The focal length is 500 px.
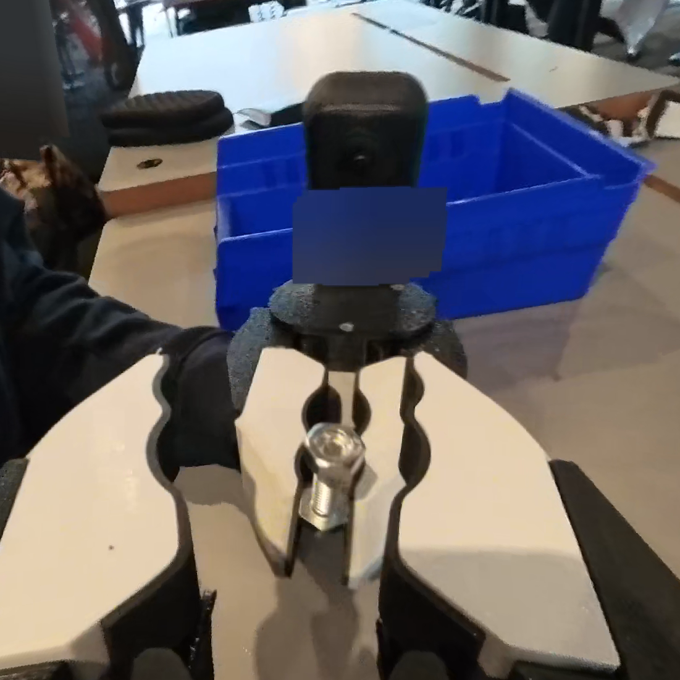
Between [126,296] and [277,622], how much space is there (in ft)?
1.15

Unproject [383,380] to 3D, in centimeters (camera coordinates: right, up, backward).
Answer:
(1.5, -1.6, -18.5)

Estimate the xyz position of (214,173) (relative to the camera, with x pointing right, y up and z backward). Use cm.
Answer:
(-15.8, 19.8, -62.5)

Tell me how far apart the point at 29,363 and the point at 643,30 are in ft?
12.72

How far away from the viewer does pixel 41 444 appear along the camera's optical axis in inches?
3.37

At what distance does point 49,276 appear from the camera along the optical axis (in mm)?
337

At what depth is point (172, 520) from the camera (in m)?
0.07

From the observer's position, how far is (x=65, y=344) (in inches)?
11.97

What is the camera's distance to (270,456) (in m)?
0.15

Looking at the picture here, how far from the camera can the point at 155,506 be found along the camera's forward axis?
2.92 inches

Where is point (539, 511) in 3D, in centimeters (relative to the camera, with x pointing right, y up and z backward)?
(3.1, -2.8, -8.0)

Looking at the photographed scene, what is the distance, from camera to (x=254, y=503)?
0.14 m

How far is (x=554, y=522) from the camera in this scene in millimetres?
78

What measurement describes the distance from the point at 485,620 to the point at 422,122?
16.7 cm

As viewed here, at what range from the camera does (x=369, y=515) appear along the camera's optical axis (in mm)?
137
